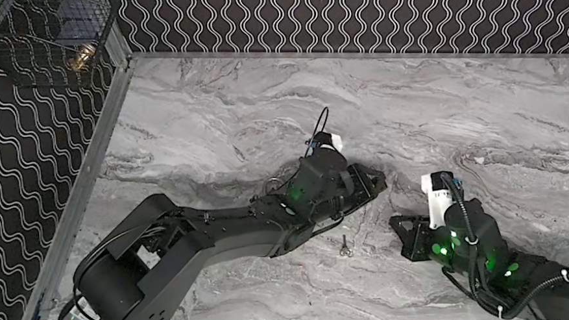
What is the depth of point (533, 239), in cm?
93.0
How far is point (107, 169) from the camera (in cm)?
102.3
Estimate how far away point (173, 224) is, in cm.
52.0
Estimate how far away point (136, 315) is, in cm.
45.6
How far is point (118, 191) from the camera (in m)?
0.991
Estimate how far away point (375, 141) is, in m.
1.071
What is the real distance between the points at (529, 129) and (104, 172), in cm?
93.2
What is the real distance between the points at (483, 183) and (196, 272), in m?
0.692
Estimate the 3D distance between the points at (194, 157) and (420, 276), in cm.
52.2
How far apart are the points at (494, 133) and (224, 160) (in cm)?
59.8
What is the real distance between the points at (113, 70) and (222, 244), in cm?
88.7
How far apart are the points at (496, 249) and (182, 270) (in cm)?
42.8
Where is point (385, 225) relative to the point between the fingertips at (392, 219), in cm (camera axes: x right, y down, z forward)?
-0.4, 3.0, 7.8
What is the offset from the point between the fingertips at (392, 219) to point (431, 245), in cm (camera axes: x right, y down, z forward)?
4.8, 1.6, -10.7
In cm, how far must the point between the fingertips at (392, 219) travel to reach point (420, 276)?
12.2
